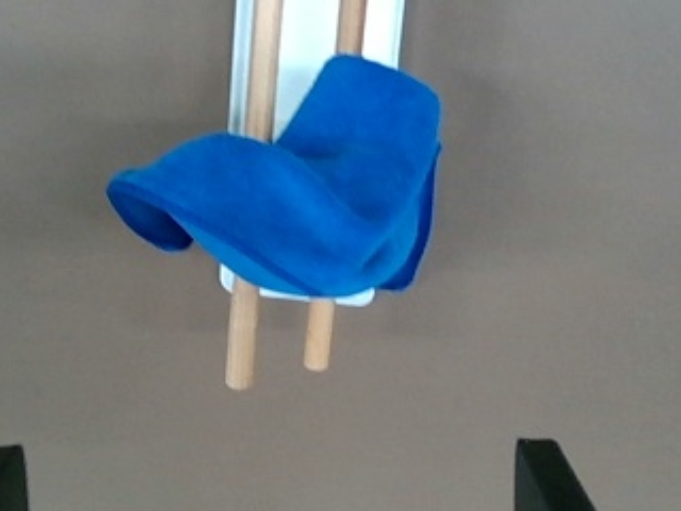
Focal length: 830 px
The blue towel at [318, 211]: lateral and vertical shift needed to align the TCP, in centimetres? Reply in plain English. For the TCP to aim directly at the blue towel, the required in-plane correction is 0.6 cm to the right and 1.4 cm up.
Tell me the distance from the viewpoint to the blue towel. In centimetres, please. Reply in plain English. The depth at the blue towel is 37.3 cm.
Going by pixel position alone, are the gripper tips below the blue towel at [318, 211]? Yes.
